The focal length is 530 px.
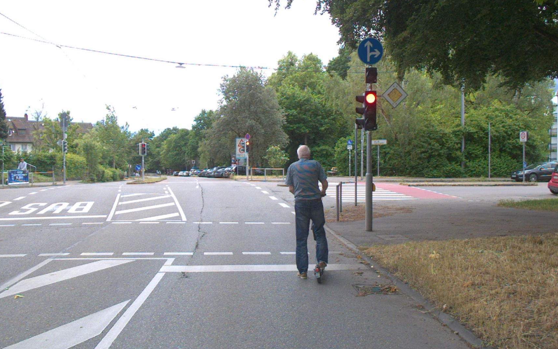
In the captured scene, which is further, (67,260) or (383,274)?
(67,260)

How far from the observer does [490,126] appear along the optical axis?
43275mm

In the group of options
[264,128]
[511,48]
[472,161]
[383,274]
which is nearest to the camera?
[383,274]

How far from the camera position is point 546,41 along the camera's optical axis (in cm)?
1537

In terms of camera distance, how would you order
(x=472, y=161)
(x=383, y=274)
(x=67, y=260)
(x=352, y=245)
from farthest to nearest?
(x=472, y=161) > (x=352, y=245) > (x=67, y=260) > (x=383, y=274)

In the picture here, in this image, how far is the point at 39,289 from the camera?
6.62m

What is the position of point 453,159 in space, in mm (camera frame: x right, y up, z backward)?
(14360, 1181, -43570)

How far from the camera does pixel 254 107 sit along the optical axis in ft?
167

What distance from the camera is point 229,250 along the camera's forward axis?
9.80 m

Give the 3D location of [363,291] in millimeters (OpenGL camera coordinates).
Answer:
(1096, -1437, -6862)

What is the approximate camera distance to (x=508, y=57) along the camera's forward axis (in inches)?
616

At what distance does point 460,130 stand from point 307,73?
31.4m

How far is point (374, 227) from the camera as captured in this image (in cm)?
1287

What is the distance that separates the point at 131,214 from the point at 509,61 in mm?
12182

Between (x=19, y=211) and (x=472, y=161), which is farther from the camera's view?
(x=472, y=161)

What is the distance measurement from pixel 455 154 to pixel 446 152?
0.98 metres

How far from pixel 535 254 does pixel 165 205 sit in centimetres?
1425

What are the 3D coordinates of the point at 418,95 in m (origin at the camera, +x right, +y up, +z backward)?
(10.96, 5.93, -41.45)

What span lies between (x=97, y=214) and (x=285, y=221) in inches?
233

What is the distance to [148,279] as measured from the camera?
7201mm

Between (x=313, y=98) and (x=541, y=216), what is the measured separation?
48.6 metres

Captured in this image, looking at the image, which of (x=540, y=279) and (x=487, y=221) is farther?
(x=487, y=221)

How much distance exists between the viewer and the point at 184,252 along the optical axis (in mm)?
9655
